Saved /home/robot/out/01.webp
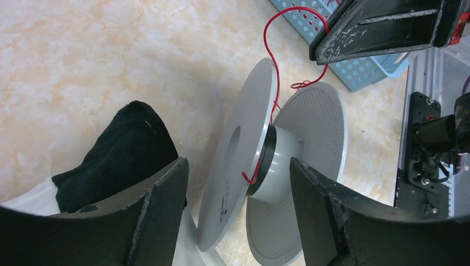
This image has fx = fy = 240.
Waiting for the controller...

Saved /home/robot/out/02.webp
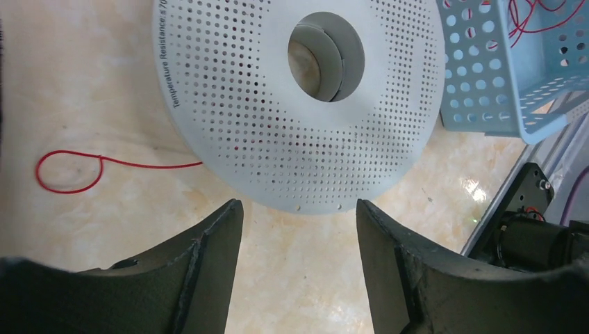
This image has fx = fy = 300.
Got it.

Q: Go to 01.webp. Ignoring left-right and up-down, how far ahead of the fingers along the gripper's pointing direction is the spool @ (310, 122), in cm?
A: 7.9 cm
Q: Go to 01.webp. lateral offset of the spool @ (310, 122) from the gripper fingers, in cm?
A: right by 7.0 cm
